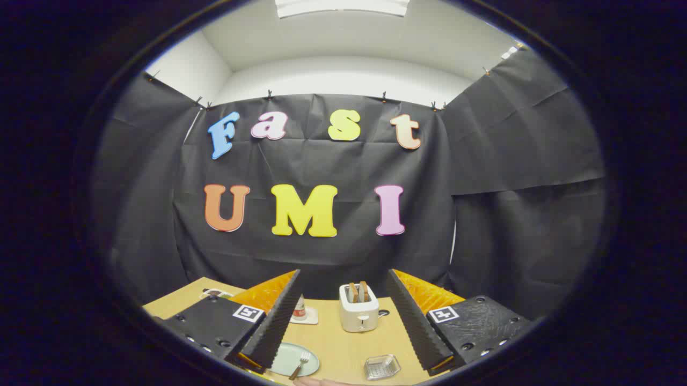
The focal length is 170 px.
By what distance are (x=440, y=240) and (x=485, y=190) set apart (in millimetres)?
415

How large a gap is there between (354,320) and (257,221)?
734 millimetres

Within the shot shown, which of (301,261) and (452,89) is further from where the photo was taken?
(452,89)

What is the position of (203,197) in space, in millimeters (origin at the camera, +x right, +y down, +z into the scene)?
(-915, 5, 796)

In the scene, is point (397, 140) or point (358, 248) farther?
point (397, 140)

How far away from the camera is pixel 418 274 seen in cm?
84.8

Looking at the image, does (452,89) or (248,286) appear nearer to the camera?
(248,286)

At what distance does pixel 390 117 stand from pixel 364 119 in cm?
19.7

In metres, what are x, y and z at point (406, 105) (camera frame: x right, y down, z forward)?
(0.429, -0.776, 1.071)

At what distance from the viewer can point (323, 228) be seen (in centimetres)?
88.0

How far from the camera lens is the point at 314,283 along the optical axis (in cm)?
80.9

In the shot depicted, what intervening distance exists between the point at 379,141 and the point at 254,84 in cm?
125.1

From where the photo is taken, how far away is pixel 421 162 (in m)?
0.956

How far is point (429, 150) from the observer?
976mm

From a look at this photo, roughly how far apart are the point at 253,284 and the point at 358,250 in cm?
66.7

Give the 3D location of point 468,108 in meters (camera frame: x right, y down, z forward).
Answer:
(0.759, -0.641, 0.741)

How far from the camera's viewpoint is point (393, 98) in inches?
42.76

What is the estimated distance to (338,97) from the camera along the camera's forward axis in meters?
1.029

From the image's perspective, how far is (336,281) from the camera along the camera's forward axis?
0.824 m

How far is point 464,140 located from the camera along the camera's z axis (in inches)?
32.60

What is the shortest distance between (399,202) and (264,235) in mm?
763
